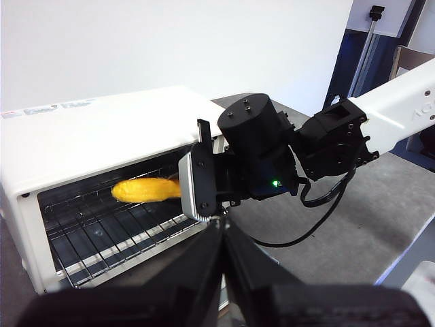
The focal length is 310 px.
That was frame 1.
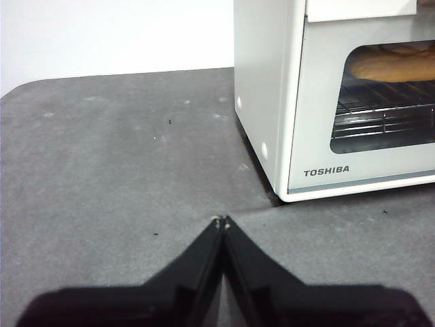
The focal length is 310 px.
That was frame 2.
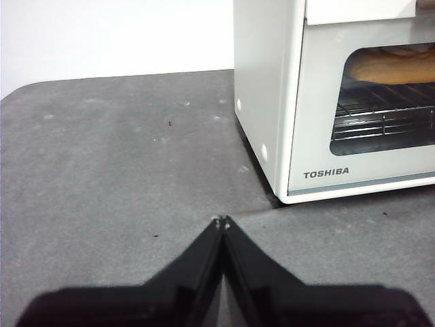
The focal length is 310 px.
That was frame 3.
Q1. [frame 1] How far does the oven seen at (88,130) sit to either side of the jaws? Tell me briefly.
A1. My estimate is 18.3 centimetres to the left.

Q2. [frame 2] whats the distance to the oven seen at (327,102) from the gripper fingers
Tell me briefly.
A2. approx 14.6 centimetres

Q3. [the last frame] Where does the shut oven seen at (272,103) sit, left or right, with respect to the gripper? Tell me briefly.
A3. I'm going with right.

